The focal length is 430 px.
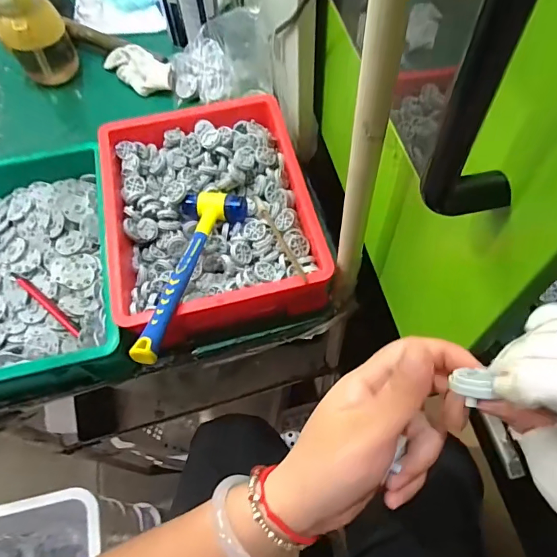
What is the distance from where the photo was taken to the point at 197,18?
824 mm

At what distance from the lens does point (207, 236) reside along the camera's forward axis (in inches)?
22.37

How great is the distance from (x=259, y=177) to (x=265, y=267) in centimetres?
15.0

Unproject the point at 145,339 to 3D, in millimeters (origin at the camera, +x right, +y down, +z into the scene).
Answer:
(-139, 67, 450)

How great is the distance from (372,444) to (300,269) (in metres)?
0.343

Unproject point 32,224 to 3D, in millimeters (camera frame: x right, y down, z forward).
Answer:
(-341, -68, 625)

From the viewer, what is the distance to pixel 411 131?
642 mm

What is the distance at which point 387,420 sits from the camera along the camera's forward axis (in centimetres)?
19.9

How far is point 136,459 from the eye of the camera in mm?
1069

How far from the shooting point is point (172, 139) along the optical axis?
0.696 metres

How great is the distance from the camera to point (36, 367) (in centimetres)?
48.4

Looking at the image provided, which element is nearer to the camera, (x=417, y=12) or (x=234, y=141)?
(x=234, y=141)

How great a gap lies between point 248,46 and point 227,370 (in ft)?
1.895

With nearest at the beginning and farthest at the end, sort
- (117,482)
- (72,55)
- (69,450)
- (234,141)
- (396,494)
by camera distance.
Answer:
(396,494), (234,141), (69,450), (72,55), (117,482)

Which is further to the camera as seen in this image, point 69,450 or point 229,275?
point 69,450

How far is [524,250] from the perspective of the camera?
0.860ft

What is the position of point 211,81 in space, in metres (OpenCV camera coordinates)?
(-0.114, -0.335, 0.800)

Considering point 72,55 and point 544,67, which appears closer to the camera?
point 544,67

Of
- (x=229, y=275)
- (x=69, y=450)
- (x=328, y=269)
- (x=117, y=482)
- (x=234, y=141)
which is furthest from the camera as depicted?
(x=117, y=482)

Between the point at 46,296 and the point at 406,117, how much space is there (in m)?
0.563

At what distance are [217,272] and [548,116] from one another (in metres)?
0.445

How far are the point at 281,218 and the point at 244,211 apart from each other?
5.4 centimetres

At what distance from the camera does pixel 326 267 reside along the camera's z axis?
51.8cm
